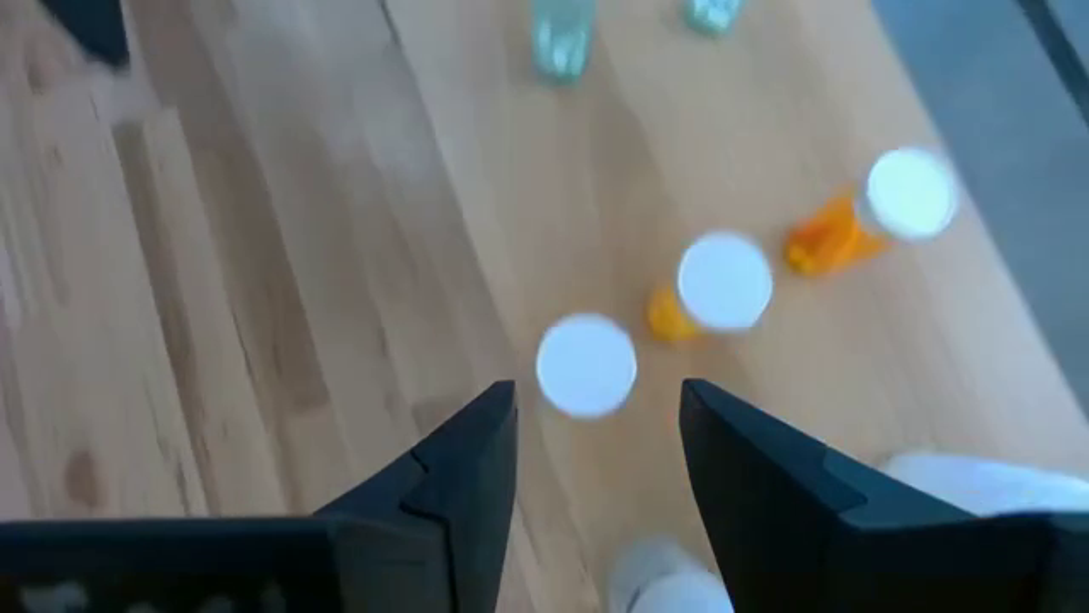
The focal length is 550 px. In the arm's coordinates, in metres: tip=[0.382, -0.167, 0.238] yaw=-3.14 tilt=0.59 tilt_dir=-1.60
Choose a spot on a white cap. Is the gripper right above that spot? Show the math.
White cap: pixel (587, 349)
Spot straight below the gripper: (594, 407)
Gap right in the picture ≈ -0.001 m
Gap up in the picture ≈ 0.015 m
Picture right, in the arm's axes = (cos(yaw), sin(yaw)) = (cos(-3.14), sin(-3.14)) = (-1.000, -0.002)
Picture up, in the arm's axes = (-sin(yaw), cos(yaw)) = (0.002, -1.000)
Move = gap right × picture right + gap up × picture up = -0.001 × (-1.000, -0.002) + 0.015 × (0.002, -1.000) = (0.001, -0.015) m
New position = tip + move = (0.382, -0.167) + (0.001, -0.015) = (0.383, -0.182) m
Length of the move = √(0.001² + (-0.015)²) = 0.015 m
Lined up (within 0.02 m)? 0.015 < 0.02, so yes
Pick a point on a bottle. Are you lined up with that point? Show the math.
Bottle: pixel (890, 211)
Spot straight below the gripper: (594, 407)
Gap right in the picture ≈ 0.085 m
Gap up in the picture ≈ 0.055 m
Picture right, in the arm's axes = (cos(yaw), sin(yaw)) = (cos(-3.14), sin(-3.14)) = (-1.000, -0.002)
Picture up, in the arm's axes = (-sin(yaw), cos(yaw)) = (0.002, -1.000)
Move = gap right × picture right + gap up × picture up = 0.085 × (-1.000, -0.002) + 0.055 × (0.002, -1.000) = (-0.085, -0.055) m
New position = tip + move = (0.382, -0.167) + (-0.085, -0.055) = (0.297, -0.222) m
Length of the move = √((-0.085)² + (-0.055)²) = 0.101 m
Lined up (within 0.02 m)? 0.101 ≥ 0.02, so no
